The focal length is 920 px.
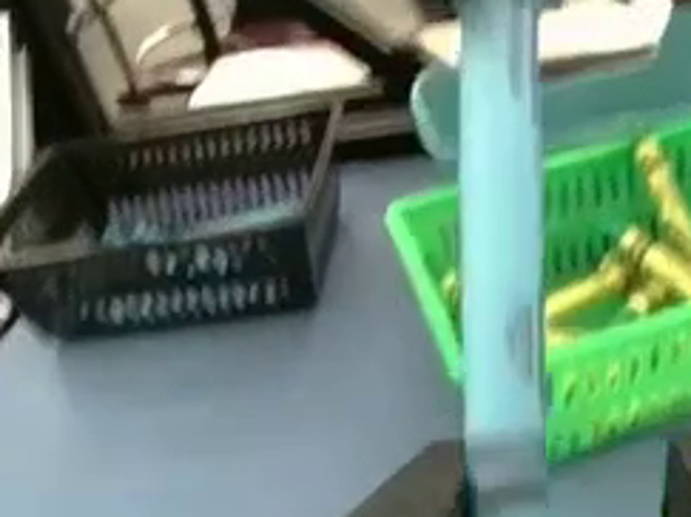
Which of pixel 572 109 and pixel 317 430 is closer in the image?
pixel 317 430

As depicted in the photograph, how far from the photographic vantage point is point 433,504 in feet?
0.277

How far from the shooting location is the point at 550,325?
34.2cm

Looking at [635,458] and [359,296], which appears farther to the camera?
[359,296]

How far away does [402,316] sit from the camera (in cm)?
39.0

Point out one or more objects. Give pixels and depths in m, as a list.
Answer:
- teal-blue crayon (499, 254): 0.098 m

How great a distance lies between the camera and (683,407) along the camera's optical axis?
289mm

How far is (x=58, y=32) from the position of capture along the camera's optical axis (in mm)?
517

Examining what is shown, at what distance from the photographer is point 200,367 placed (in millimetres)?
398

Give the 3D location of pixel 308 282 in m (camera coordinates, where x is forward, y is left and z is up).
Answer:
(0.400, 0.014, -0.011)

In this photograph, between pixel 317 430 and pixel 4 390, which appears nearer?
pixel 317 430

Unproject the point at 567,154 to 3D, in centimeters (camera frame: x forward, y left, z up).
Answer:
(35.3, -8.6, 4.0)

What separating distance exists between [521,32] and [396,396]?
0.266 metres

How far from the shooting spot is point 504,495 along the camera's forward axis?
9.2 cm

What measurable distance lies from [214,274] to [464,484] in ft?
1.017

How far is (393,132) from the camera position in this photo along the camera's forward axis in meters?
0.505

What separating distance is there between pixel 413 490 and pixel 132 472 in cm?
28.5

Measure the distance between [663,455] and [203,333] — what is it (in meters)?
0.211
